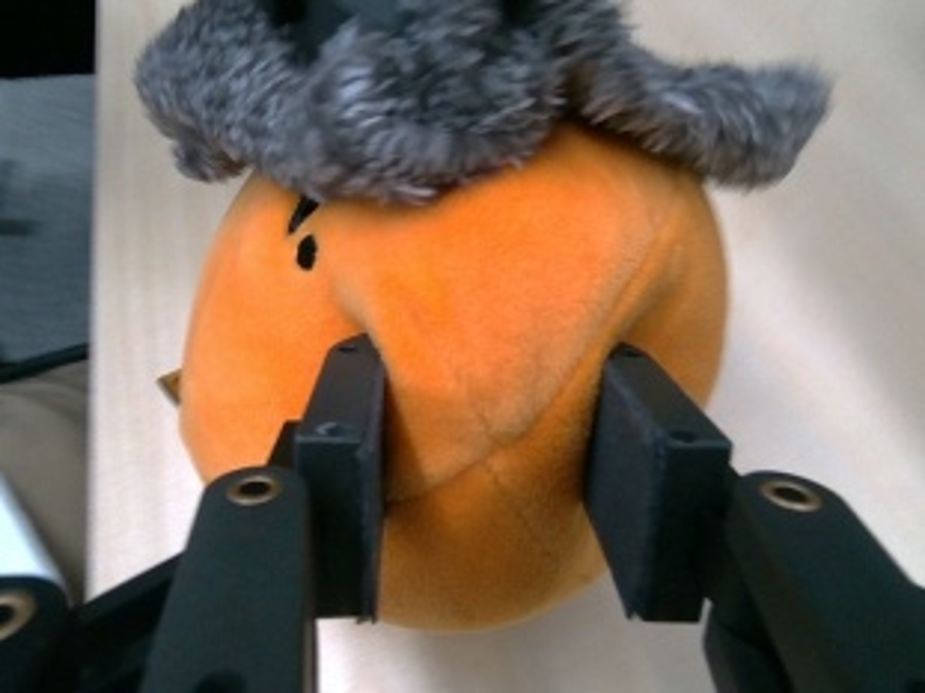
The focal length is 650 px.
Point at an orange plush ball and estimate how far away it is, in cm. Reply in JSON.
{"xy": [557, 263], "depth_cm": 8.7}
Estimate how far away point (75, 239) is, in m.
1.221
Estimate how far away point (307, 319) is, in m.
0.101
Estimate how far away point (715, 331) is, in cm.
11.5
